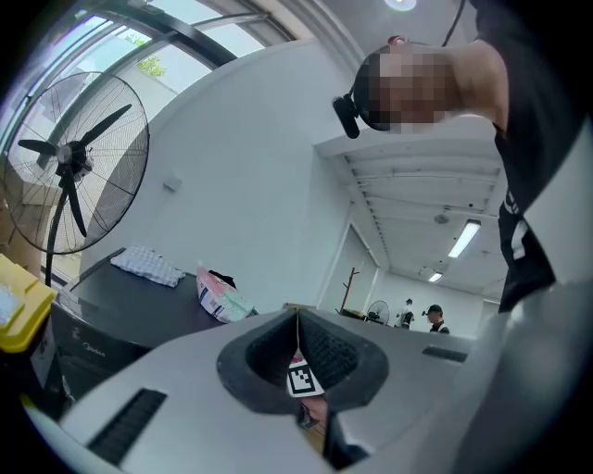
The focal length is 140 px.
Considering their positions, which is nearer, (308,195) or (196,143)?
(196,143)

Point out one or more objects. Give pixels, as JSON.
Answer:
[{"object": "standing fan", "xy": [75, 158]}]

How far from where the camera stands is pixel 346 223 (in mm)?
2623

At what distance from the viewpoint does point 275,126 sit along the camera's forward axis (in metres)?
1.346

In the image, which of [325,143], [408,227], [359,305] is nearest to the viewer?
[325,143]

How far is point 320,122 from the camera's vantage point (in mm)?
1796

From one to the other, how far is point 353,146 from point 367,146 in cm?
17.4

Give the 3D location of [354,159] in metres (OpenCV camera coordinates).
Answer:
(0.950, -1.286, 2.070)

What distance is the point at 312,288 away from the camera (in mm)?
2219

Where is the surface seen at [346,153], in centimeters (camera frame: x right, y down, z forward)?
(80.8, -136.3, 201.7)

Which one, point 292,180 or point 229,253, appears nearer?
point 229,253

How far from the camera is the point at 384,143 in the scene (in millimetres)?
1259

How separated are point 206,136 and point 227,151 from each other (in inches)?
9.16

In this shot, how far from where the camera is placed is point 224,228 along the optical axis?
119.3 cm

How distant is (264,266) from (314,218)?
97.2 centimetres

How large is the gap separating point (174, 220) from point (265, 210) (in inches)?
33.69

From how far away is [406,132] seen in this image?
3.302 ft

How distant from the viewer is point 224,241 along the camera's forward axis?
120.8cm
